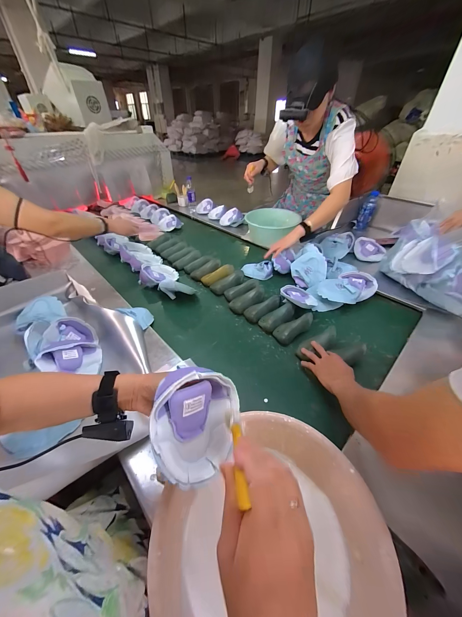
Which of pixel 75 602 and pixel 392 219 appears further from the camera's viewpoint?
pixel 392 219

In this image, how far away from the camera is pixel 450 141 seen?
1112 millimetres

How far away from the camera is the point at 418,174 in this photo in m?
1.280

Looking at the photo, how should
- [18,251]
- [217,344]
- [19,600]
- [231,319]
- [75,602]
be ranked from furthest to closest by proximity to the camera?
[18,251]
[231,319]
[217,344]
[75,602]
[19,600]

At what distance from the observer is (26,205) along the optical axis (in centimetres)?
76.7

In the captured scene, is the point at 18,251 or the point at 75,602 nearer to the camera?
the point at 75,602

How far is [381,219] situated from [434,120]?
1.616 feet

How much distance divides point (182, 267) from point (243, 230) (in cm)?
58.0

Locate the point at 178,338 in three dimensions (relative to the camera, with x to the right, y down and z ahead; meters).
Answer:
(-0.183, 0.105, 0.775)

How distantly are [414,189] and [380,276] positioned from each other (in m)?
0.734

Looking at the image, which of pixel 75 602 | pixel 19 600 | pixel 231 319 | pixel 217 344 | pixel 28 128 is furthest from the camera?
pixel 28 128

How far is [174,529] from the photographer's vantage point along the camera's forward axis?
313 millimetres

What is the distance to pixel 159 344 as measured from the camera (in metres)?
0.708

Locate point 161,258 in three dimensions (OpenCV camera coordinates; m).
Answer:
(-0.372, -0.268, 1.204)

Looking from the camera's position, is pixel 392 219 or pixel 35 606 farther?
pixel 392 219

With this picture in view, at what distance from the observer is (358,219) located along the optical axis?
1.436 m

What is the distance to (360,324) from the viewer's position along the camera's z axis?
0.833 meters

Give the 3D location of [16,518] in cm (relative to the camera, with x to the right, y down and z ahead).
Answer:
(-18.7, 18.3, 19.6)

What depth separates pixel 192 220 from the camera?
5.615ft

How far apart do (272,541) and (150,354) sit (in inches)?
23.34

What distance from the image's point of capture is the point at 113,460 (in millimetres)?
536

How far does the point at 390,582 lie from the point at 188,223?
1793mm

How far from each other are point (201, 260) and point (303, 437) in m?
0.877
